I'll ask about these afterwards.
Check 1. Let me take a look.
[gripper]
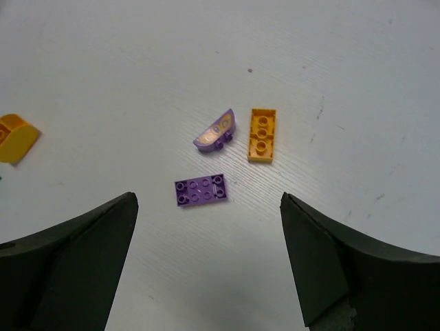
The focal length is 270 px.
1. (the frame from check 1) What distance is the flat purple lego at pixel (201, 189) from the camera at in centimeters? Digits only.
33.6
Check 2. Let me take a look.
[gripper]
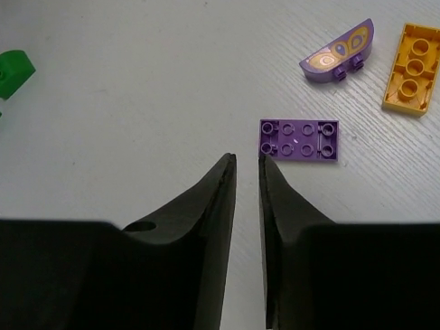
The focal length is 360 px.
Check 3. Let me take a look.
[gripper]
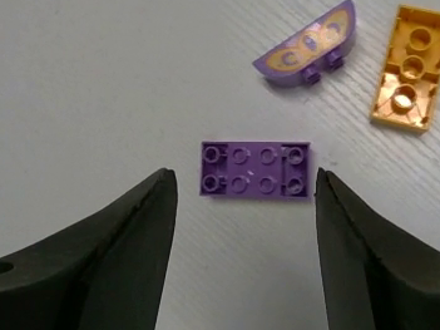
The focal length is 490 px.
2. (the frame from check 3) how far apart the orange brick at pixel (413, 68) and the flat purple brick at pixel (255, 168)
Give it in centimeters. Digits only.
10.5
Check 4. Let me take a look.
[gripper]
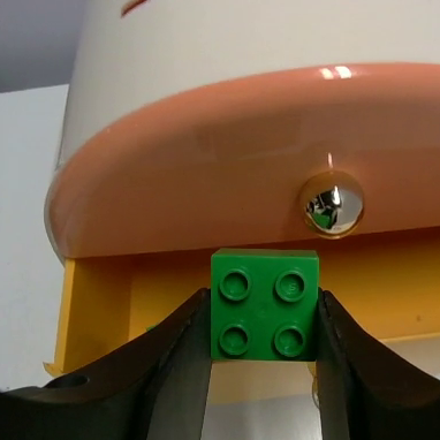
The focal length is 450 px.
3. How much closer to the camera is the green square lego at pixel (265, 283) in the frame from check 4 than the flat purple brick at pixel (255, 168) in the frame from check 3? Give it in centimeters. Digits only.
14.7
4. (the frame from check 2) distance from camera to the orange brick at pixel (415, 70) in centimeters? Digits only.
27.3
